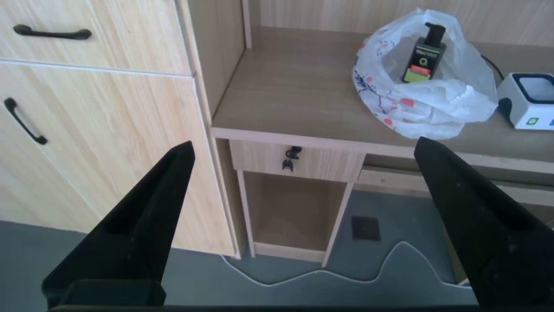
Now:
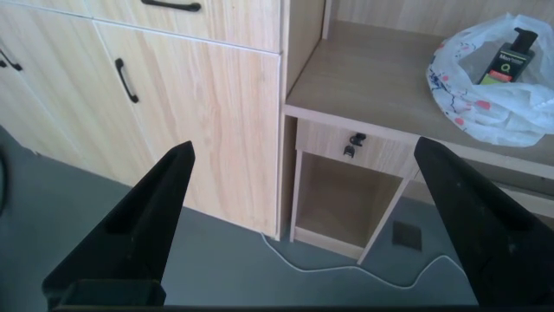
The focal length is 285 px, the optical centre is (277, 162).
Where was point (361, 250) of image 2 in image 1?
[323, 254]
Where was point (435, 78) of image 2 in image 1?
[361, 79]
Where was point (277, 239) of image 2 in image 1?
[238, 257]
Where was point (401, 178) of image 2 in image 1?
[345, 183]
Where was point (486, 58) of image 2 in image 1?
[406, 53]
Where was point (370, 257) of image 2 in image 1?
[333, 258]
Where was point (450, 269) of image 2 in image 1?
[409, 254]
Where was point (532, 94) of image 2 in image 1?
[447, 90]
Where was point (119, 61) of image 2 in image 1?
[9, 101]
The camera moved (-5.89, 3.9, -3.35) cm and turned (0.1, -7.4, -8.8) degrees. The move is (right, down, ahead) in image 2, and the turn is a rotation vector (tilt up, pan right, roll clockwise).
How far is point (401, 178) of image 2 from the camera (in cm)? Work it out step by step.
Match in image 1: (345, 183)
Lens distortion: small
Without the rotation = (345, 183) rotated by (-0.1, 7.4, 8.8) degrees = (381, 198)
Disparity in x = 381 − 401 = -20 px
Pixels from centre = 381 − 277 = 104 px
Depth = (focal length × move right − pixels from centre × move ahead) ÷ disparity = (285 × (-5.89) − 104 × (-3.35)) ÷ (-20) = (-1678.65 − (-348.4)) ÷ (-20) = -1330.25 ÷ (-20) = 66.5 cm
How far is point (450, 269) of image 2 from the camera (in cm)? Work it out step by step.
Match in image 1: (409, 254)
Lens distortion: small
Without the rotation = (409, 254) rotated by (-0.1, 7.4, 8.8) degrees = (439, 284)
Disparity in y = 284 − 269 = 15 px
Pixels from centre = 284 − 162 = 122 px
Depth = (focal length × move down − pixels from centre × move ahead) ÷ disparity = (285 × 3.9 − 122 × (-3.35)) ÷ 15 = (1111.5 − (-408.7)) ÷ 15 = 1520.2 ÷ 15 = 101.3 cm
